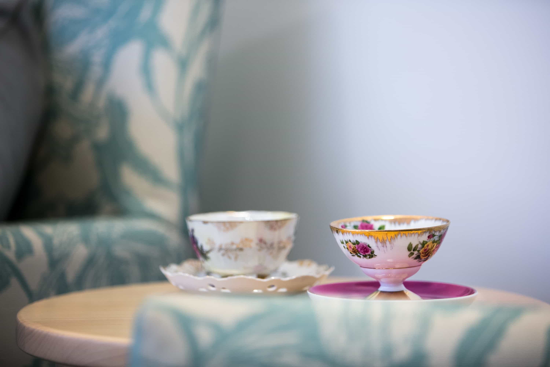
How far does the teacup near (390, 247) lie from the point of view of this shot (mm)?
~601 mm.
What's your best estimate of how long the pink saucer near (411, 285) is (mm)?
~143 mm.
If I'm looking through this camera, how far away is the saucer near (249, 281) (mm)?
~687 mm.
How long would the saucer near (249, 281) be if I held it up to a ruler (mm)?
~150 mm.
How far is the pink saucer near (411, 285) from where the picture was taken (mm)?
~681 mm.
